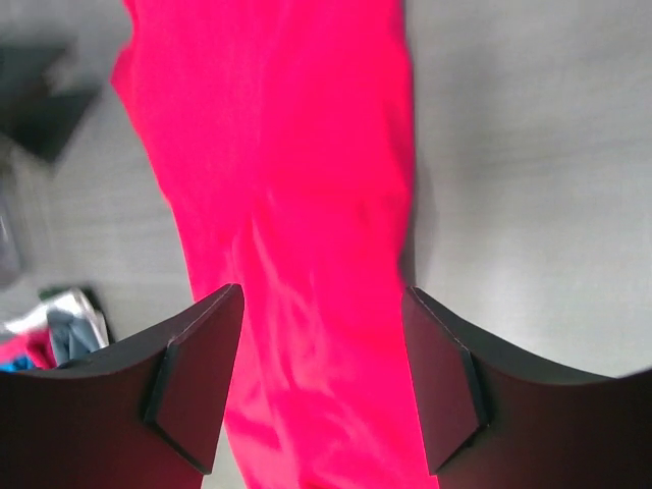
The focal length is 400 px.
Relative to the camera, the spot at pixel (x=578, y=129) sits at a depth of 0.179 m.
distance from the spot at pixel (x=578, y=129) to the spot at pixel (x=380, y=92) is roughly 0.097 m
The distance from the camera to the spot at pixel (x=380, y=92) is 0.215 m.
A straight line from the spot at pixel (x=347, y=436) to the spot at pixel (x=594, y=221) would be 0.207 m long.
